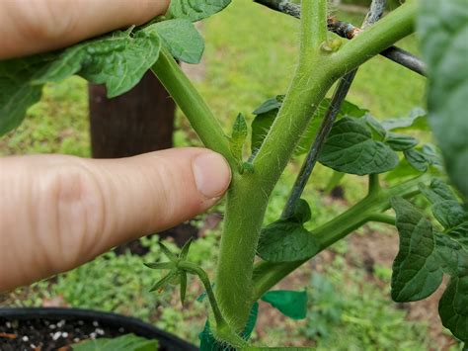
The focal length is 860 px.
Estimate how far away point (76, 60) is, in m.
0.182
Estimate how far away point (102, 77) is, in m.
0.185
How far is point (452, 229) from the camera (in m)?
0.230
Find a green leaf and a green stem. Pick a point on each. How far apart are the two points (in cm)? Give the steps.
Green leaf: pixel (108, 60), depth ≈ 18.6 cm
Green stem: pixel (335, 232), depth ≈ 24.6 cm
Difference in the image plane ≈ 7.0 cm
Depth difference = 24.6 - 18.6 = 6.0 cm
Total distance = √(difference in the image plane² + depth difference²) = √(7.0² + 6.0²) = 9.2 cm
